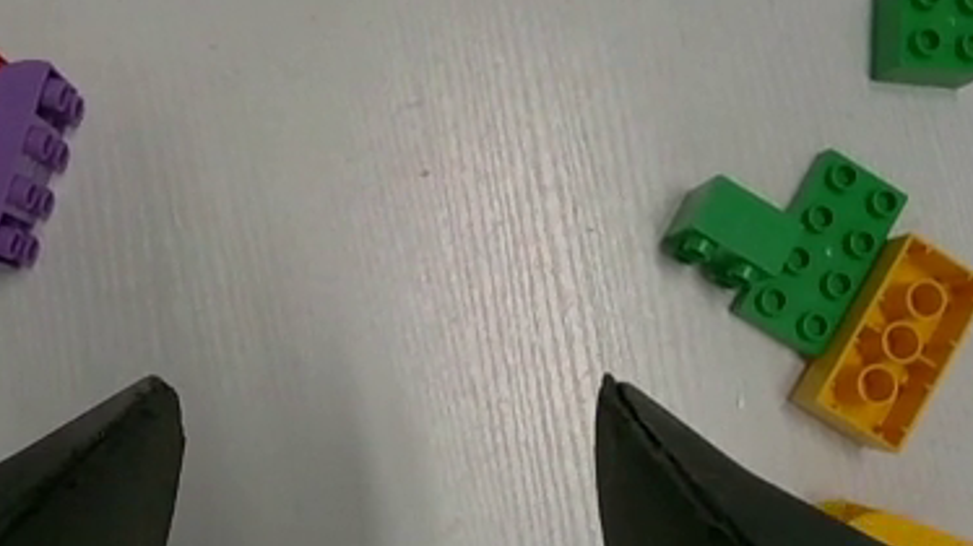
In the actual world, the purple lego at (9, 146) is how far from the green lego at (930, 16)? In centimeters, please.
30 cm
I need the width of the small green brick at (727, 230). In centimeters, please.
4 cm
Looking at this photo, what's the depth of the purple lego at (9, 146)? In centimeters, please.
30 cm
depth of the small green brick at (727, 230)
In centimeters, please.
31 cm
